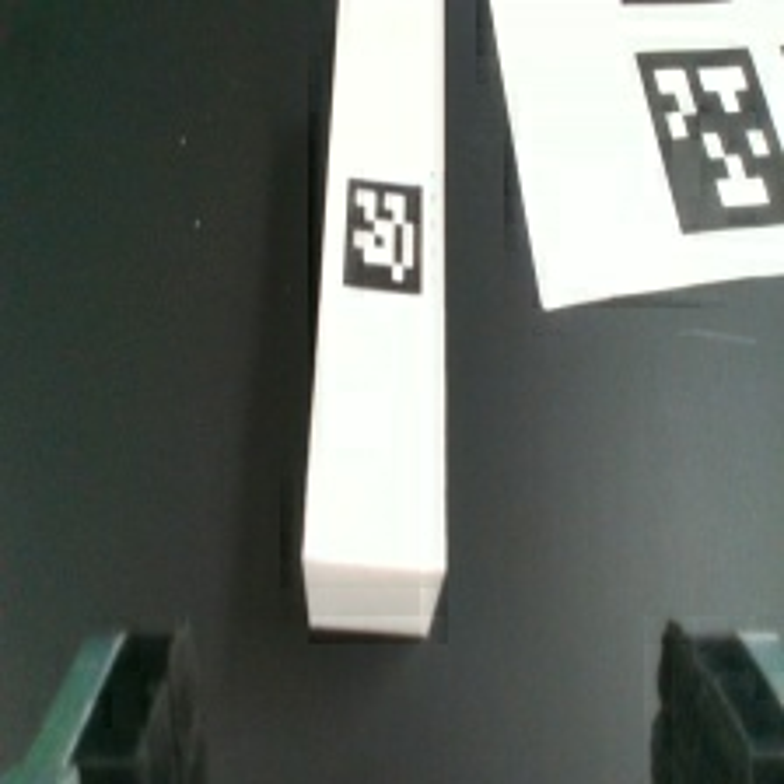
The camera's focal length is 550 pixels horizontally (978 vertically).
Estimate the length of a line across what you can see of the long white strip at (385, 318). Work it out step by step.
True size ~ 2.9 cm
Edges: (320, 318), (442, 318)
Size in pixels = 442 - 320 = 122 px
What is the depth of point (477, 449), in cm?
15.8
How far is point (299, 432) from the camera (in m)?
0.156
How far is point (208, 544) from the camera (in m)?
0.145
